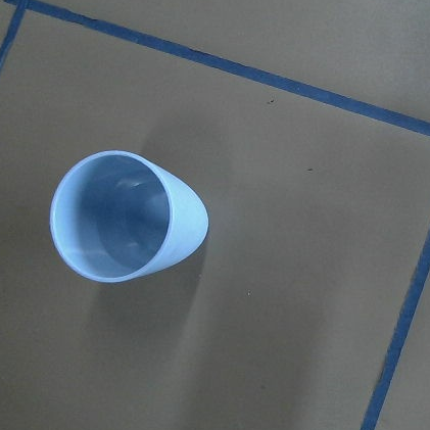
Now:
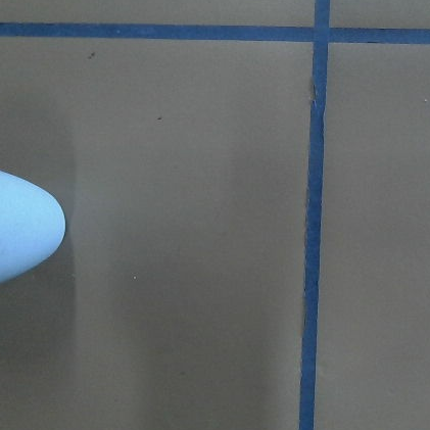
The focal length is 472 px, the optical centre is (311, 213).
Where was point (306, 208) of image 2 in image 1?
[410, 283]
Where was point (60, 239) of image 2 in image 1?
[200, 243]
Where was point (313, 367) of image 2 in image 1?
[375, 419]
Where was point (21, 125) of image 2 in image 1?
[196, 140]
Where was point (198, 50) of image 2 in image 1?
[360, 123]
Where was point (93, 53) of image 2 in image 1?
[272, 100]
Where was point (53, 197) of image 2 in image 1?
[204, 206]
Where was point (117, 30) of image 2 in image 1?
[298, 87]
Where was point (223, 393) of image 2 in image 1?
[291, 415]
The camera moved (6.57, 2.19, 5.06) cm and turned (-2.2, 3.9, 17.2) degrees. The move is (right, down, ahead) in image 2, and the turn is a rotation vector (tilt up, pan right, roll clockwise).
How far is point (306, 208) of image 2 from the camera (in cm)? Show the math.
In image 1: (410, 283)
Lens distortion: small
With the camera's turn undone = (410, 283) rotated by (2.2, -3.9, -17.2) degrees = (390, 237)
Shift in x = 390 - 306 = 84 px
Pixels from centre = 390 - 311 = 79 px
Depth = (focal length × move right - pixels from centre × move ahead) / shift = (472 × 6.57 - 79 × 5.06) / 84 = (3101.04 - 399.74) / 84 = 2701.3 / 84 = 32.2 cm
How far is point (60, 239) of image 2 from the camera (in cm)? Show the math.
In image 1: (200, 243)
Lens distortion: small
With the camera's turn undone = (200, 243) rotated by (2.2, -3.9, -17.2) degrees = (178, 262)
Shift in x = 178 - 60 = 118 px
Pixels from centre = 178 - 311 = -133 px
Depth = (focal length × move right - pixels from centre × move ahead) / shift = (472 × 6.57 - (-133) × 5.06) / 118 = (3101.04 - (-672.98)) / 118 = 3774.02 / 118 = 32.0 cm
